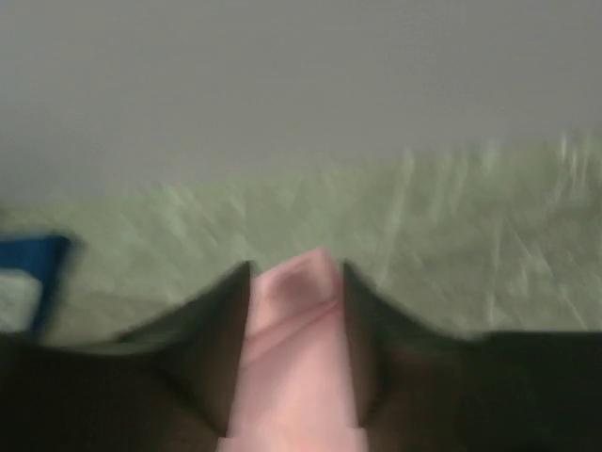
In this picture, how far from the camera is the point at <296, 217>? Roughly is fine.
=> 51 centimetres
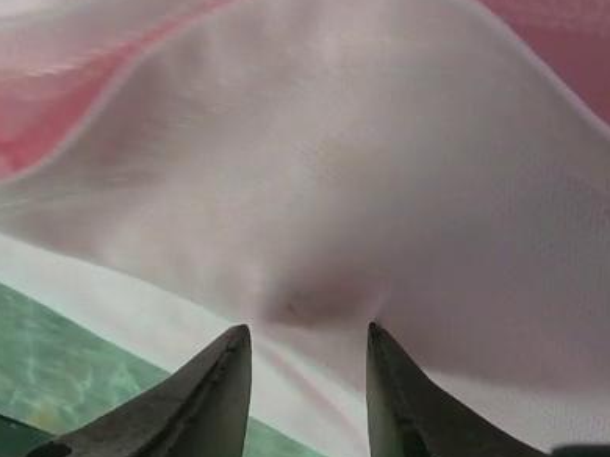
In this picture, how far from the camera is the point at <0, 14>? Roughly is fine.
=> 14 centimetres
